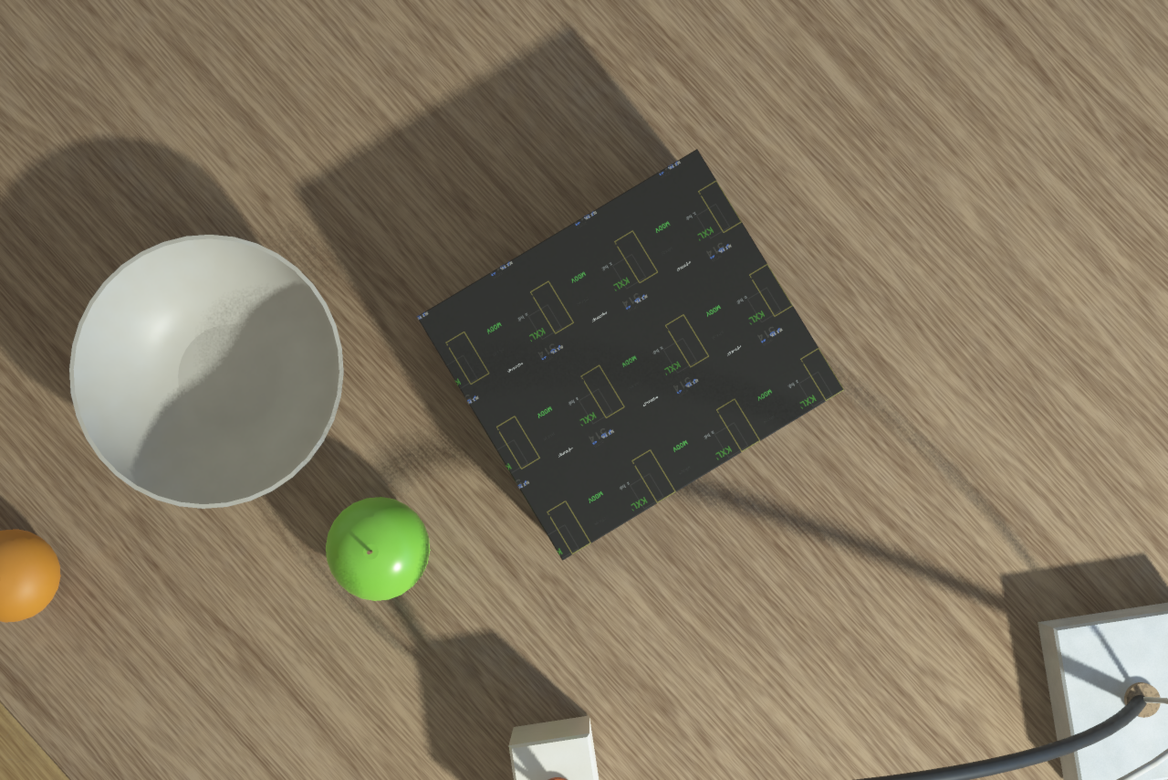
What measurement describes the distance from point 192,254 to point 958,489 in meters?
0.592

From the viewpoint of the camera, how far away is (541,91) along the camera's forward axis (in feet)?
3.531

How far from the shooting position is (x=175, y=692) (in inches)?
41.54

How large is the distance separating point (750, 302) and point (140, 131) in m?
0.483

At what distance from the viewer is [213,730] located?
1054mm

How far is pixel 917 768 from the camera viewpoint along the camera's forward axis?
1.052 m

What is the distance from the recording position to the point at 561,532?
97.1 cm

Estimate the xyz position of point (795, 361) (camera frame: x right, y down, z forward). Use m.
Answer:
(0.146, -0.020, 0.976)

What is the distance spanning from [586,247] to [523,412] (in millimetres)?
123

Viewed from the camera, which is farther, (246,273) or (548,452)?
(246,273)

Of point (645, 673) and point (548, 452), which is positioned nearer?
point (548, 452)

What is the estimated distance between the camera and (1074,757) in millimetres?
1016

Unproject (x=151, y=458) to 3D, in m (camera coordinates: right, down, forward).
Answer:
(-0.315, 0.050, 1.030)

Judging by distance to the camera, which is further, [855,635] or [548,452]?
[855,635]

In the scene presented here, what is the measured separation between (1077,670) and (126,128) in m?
0.812

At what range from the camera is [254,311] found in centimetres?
106.1

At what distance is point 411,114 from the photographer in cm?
107.6
